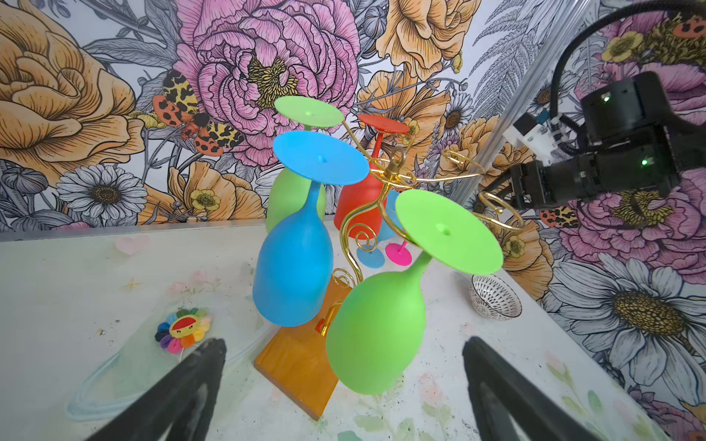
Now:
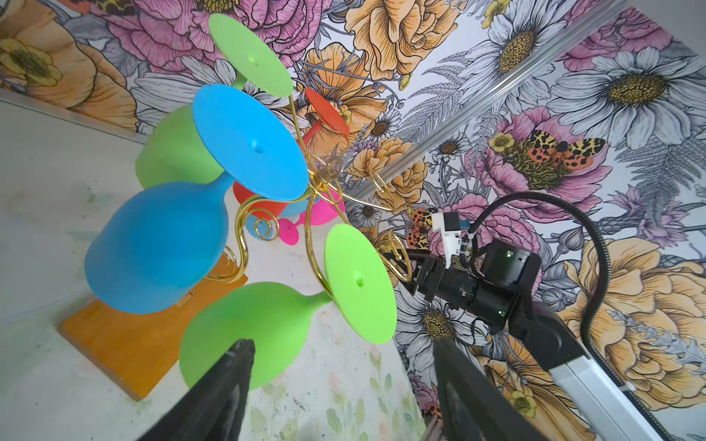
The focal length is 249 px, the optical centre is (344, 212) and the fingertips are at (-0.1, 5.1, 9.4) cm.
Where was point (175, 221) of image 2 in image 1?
[291, 243]
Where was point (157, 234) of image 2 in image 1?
[283, 253]
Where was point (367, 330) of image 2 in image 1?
[468, 264]
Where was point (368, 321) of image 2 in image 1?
[466, 258]
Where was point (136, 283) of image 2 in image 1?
[283, 297]
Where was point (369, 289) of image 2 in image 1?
[458, 235]
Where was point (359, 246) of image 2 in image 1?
[438, 205]
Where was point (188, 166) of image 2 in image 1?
[290, 205]
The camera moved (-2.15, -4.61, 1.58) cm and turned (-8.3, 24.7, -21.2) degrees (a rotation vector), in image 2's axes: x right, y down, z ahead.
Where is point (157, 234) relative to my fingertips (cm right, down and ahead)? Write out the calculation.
Match in image 1: (283, 253)
Lens distortion: small
Without the rotation = (283, 253) rotated by (8.3, -24.7, 21.2) degrees = (143, 169)
Parallax in y = 169 − 234 = -65 px
Pixels from centre = 169 − 212 = -43 px
Depth = (focal length × move down − pixels from centre × move ahead) / parallax = (249 × (-4.61) − (-43) × 1.58) / (-65) = (-1147.89 − (-67.94)) / (-65) = -1079.95 / (-65) = 16.6 cm
Right of the camera = (x − centre x) × depth / focal length = (157 − 344) × 16.6 / 249 = -12.5 cm
Down from the camera = (y − centre y) × depth / focal length = (234 − 212) × 16.6 / 249 = 1.5 cm
Offset = (right, down, depth) − fingertips = (-12.5, 1.5, 16.6) − (-0.1, 5.1, 9.4) = (-12.4, -3.6, 7.2) cm
Between the fingers? no
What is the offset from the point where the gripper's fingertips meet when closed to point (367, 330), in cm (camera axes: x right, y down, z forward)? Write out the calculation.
Match in image 1: (468, 264)
Lens distortion: small
Without the rotation = (468, 264) rotated by (8.3, -24.7, 21.2) degrees = (335, 242)
Parallax in y = 242 − 330 = -88 px
Pixels from centre = 242 − 212 = 30 px
Depth = (focal length × move down − pixels from centre × move ahead) / parallax = (249 × (-4.61) − 30 × 1.58) / (-88) = (-1147.89 − 47.4) / (-88) = -1195.29 / (-88) = 13.6 cm
Right of the camera ≈ 1.3 cm
Down from the camera ≈ 6.1 cm
Offset = (right, down, depth) − fingertips = (1.3, 6.1, 13.6) − (-0.1, 5.1, 9.4) = (1.4, 1.0, 4.2) cm
Between the fingers? no
